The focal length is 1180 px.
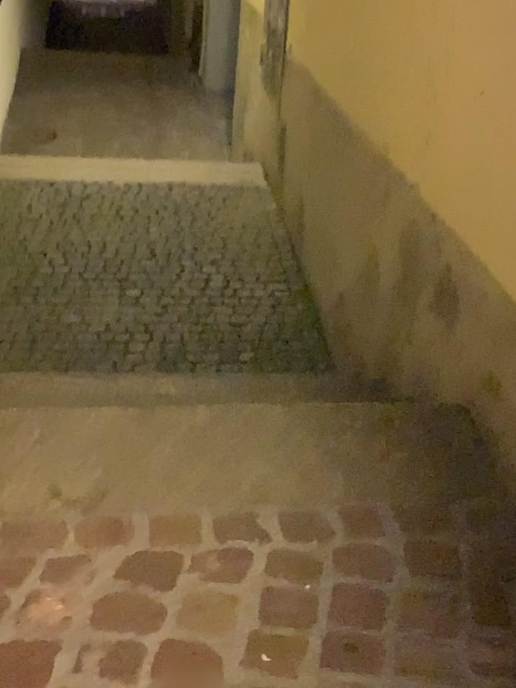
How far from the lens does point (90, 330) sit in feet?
13.3

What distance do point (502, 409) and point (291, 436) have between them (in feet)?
1.40

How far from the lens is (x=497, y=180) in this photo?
2.27 m

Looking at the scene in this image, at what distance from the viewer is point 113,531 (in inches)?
80.6

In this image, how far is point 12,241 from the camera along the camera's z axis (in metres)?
4.79

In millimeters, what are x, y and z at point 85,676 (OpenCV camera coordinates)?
(-241, 461, 1727)

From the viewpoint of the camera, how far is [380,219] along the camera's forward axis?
10.5 ft

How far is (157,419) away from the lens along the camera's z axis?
2.45m

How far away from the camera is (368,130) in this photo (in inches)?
132

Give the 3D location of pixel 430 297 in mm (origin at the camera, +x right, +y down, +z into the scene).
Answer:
(401, -108, 2740)

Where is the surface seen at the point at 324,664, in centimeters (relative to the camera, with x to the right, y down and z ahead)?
(10, 46, 176)

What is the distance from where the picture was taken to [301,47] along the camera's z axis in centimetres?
446

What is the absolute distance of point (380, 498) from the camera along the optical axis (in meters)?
2.18
